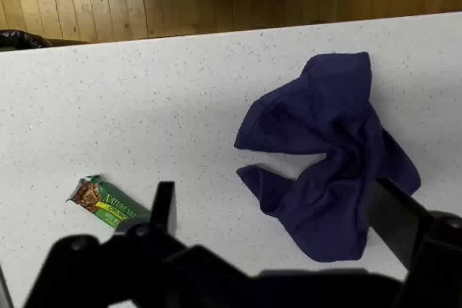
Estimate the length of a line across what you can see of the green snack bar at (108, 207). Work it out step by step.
Physical size ≈ 4.3 cm
Edge pixels: (101, 219), (119, 190)
Apparent size = √((119 - 101)² + (219 - 190)²) = 34 px
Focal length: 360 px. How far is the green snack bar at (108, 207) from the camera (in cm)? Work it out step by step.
Distance = focal length · physical size / apparent size = 360 · 4.3 / 34 = 45.5 cm
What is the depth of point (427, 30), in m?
0.398
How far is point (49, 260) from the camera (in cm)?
10.2
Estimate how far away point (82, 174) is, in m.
0.455
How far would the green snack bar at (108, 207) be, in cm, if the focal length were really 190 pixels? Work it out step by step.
Distance = focal length · physical size / apparent size = 190 · 4.3 / 34 = 24.0 cm
